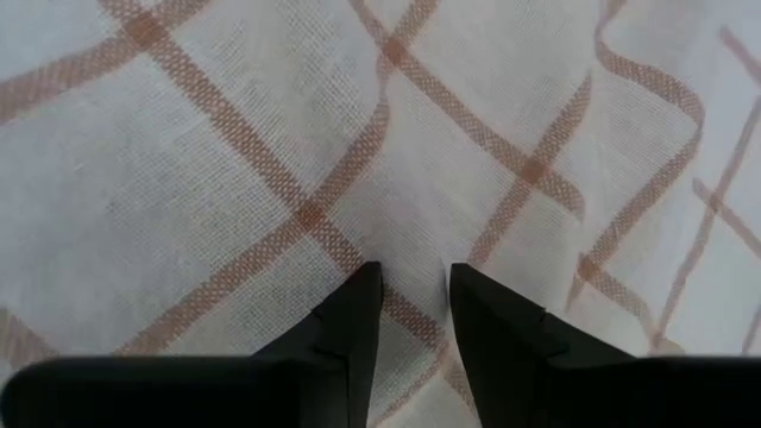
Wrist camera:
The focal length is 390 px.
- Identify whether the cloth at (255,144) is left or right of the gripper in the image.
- Left
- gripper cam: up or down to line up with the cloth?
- Up
